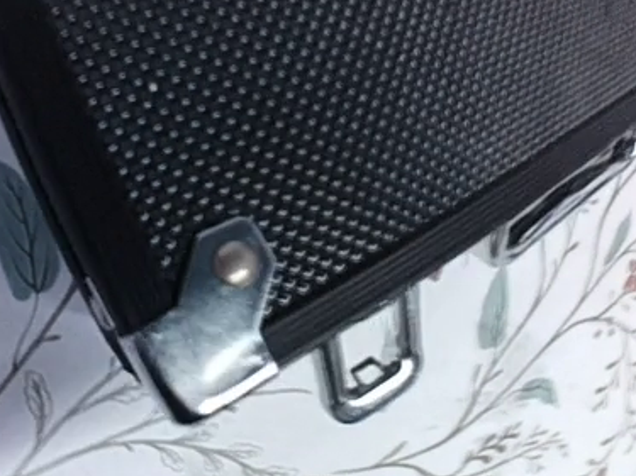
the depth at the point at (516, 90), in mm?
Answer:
94 millimetres
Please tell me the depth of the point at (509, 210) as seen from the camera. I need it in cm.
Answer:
9.4 centimetres
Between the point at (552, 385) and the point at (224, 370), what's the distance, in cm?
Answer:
16.8 centimetres
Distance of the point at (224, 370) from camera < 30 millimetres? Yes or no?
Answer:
no
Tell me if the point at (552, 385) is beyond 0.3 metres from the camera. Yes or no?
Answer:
no
